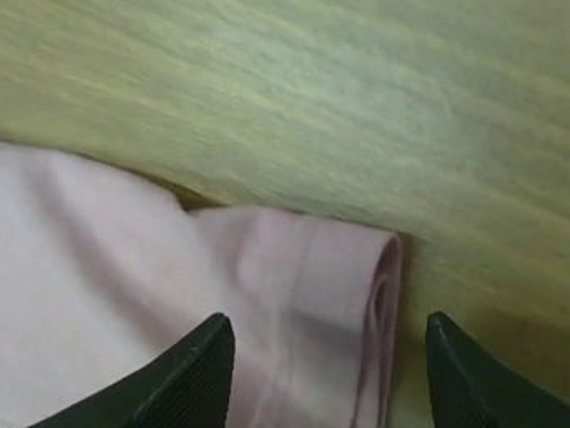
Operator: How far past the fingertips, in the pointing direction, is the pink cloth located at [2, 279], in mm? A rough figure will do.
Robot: Still 49 millimeters.
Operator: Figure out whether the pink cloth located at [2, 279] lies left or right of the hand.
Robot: Looks like left.
